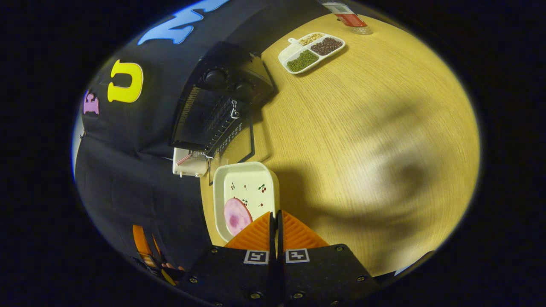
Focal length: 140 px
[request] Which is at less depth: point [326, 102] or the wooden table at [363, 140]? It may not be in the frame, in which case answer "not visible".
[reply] The wooden table at [363, 140]
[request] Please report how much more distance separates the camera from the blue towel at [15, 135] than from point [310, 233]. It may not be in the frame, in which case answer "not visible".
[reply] not visible
